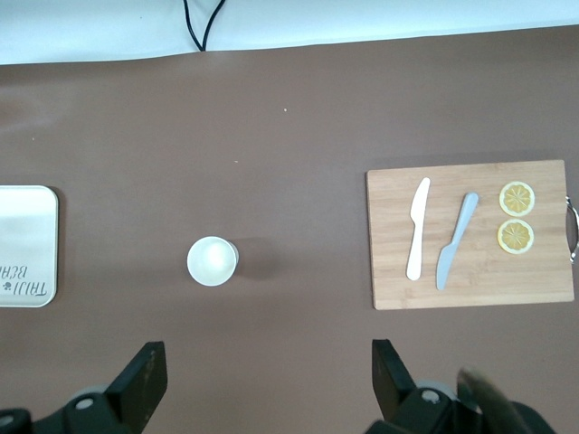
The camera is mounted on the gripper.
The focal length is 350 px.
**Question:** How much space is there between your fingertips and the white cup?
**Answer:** About 0.40 m

